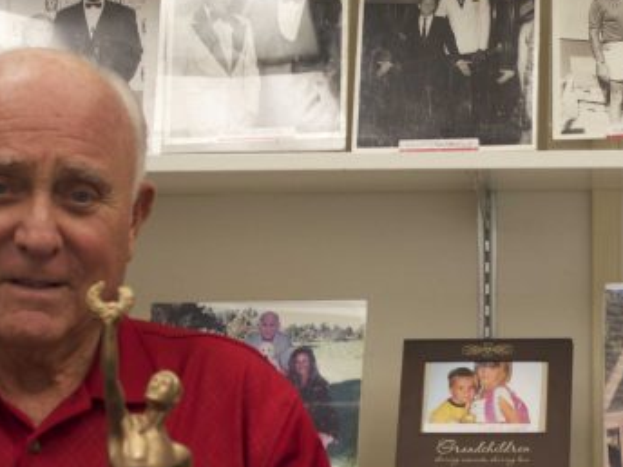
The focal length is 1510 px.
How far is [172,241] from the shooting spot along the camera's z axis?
8.01ft

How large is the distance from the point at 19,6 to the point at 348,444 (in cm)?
84

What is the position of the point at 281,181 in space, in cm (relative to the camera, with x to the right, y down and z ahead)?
(-4, -8, 230)

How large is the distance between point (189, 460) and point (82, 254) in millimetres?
291

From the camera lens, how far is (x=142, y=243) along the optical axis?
8.09ft

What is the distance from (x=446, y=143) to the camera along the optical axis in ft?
7.08

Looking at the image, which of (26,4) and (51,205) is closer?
(51,205)

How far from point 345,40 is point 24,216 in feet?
3.22

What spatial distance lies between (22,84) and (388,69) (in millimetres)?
919

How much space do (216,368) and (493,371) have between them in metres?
0.82

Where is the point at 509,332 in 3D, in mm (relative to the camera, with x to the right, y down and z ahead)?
(308, 153, 2329)

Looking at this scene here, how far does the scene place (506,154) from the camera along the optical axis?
2.09m

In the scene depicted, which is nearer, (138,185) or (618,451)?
(138,185)

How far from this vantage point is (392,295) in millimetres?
2361

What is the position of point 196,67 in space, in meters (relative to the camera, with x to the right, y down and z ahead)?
(-0.17, -0.24, 2.26)

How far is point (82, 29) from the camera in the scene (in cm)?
237

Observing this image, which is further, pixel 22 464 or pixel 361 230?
pixel 361 230

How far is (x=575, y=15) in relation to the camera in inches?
87.1

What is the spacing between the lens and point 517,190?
2.34 metres

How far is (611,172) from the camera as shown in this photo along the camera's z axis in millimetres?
2161

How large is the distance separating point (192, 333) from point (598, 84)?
90 cm
